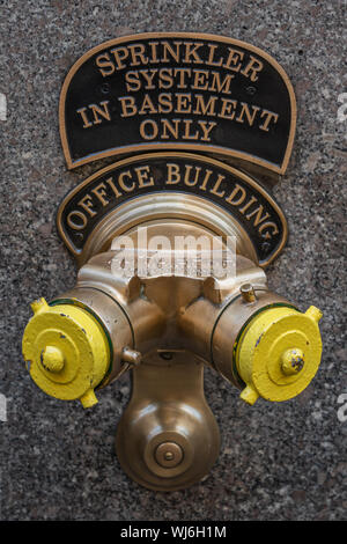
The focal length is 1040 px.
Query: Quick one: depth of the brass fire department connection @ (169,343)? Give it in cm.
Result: ~111.7 centimetres
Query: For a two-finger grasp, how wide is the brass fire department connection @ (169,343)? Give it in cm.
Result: ~29.7 centimetres
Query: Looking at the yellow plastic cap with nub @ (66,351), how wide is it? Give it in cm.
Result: ~7.6 centimetres
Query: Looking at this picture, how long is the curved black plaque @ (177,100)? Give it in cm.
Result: ~26.8 centimetres
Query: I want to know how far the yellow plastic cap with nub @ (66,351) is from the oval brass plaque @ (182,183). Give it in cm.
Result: ~33.9 centimetres
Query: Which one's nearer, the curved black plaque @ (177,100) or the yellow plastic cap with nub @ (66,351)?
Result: The yellow plastic cap with nub
